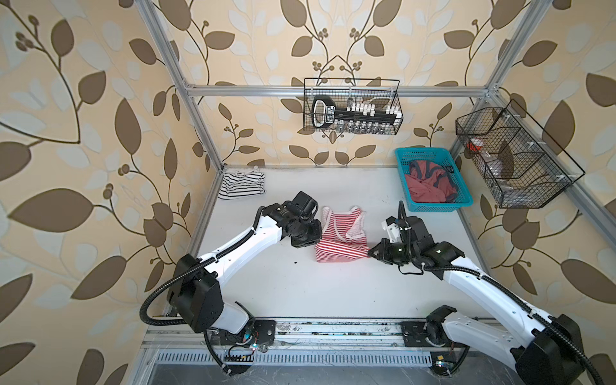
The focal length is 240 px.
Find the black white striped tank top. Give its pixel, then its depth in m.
(235, 183), 1.132 m
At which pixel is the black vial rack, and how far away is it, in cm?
(358, 118), 84.9 cm
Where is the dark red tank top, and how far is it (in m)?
(427, 182), 1.081 m
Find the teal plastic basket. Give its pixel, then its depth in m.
(433, 182), 1.089 m
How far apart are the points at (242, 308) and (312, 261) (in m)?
0.312
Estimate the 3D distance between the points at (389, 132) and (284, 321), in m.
0.773
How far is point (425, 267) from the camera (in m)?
0.580
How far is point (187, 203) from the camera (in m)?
0.980
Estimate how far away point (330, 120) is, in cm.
87.7
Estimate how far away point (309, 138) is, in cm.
113.1
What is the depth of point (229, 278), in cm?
47.0
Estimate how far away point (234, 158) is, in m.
1.225
